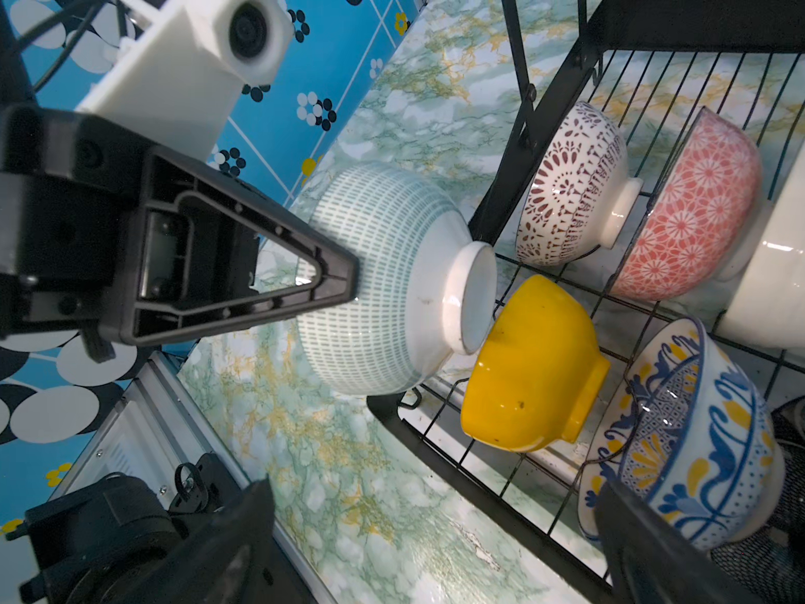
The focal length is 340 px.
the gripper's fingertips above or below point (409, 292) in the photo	below
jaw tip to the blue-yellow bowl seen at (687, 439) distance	4.3 in
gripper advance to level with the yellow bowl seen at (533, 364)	3.7 in
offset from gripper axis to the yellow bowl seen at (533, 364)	2.3 in to the right / 1.0 in down
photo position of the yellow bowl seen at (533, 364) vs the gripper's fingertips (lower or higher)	higher
